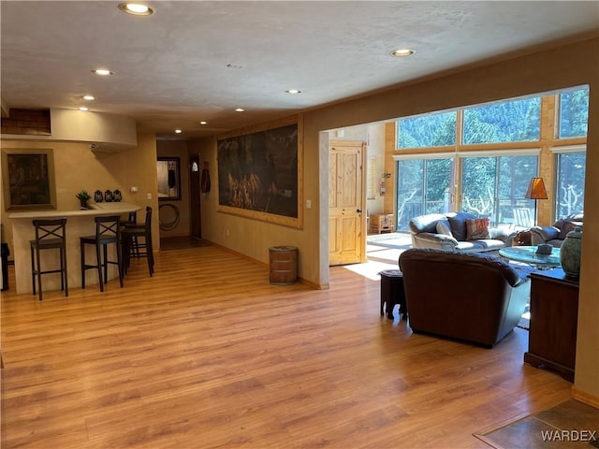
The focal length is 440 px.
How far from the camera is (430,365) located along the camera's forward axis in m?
3.61

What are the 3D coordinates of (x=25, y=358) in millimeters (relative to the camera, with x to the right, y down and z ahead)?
(-2341, 1148, 3777)

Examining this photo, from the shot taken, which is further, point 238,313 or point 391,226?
point 391,226

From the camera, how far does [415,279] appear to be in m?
4.25

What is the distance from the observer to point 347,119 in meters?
5.33

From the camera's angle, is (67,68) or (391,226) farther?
(391,226)

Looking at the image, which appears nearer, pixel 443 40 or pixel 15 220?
pixel 443 40

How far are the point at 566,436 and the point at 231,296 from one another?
13.1 feet

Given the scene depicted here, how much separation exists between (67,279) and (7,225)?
2390mm

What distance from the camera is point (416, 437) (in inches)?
103

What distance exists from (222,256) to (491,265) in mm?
5749

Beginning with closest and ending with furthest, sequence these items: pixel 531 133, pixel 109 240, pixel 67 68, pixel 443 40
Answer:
pixel 443 40, pixel 67 68, pixel 109 240, pixel 531 133

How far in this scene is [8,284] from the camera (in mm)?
6227

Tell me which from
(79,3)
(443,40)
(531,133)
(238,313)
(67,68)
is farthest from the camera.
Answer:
(531,133)

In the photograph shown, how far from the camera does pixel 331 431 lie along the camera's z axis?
2.69m

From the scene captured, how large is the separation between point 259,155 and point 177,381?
4.86 m

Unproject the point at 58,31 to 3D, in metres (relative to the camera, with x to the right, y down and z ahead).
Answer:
(-1.51, -1.21, 2.77)

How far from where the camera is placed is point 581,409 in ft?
9.59

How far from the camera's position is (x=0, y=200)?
7.28 metres

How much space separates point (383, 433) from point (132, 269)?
18.8ft

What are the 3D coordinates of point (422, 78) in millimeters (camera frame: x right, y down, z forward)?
(1123, -1337, 4031)

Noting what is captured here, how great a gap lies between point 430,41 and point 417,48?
0.53ft

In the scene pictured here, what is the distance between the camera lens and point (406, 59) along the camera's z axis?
3.42 metres
